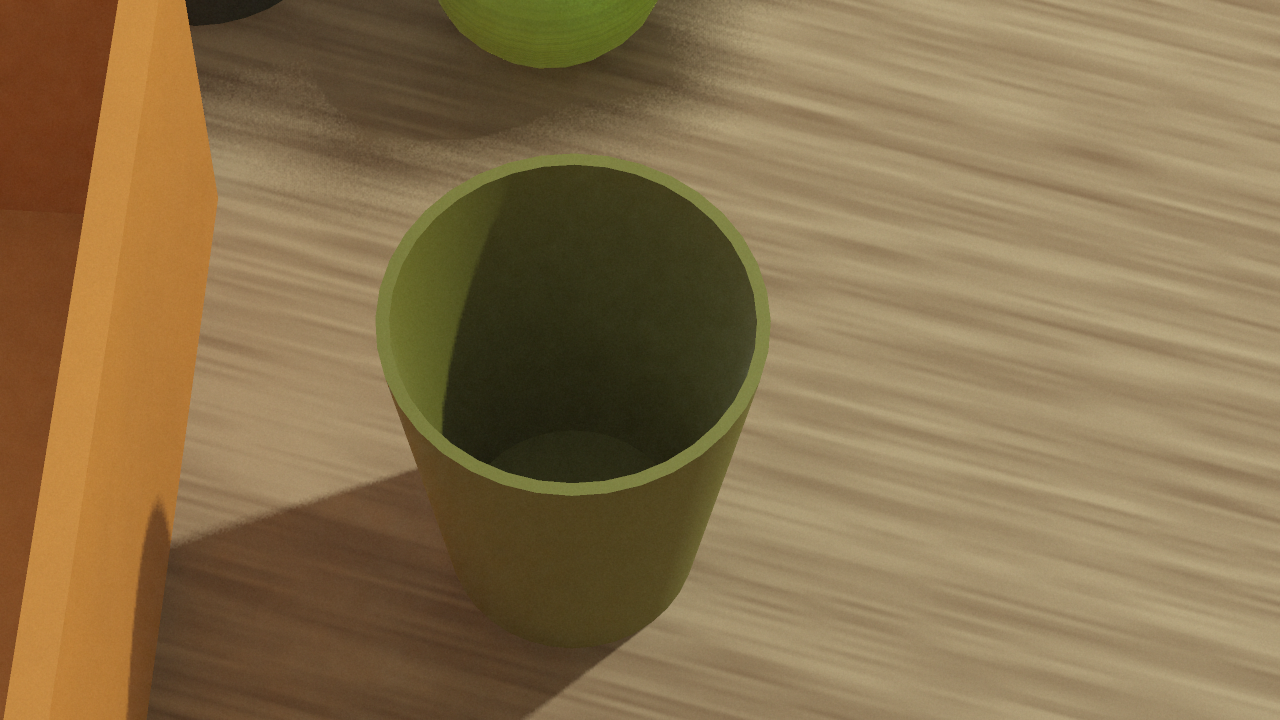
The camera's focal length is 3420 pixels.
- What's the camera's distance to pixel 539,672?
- about 0.820 m
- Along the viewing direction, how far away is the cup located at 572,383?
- about 0.832 m
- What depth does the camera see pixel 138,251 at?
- about 0.760 m
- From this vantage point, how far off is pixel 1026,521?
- about 0.842 m
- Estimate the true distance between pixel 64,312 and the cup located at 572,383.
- about 0.134 m
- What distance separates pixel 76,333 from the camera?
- about 0.725 m
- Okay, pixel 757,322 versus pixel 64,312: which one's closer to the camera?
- pixel 757,322
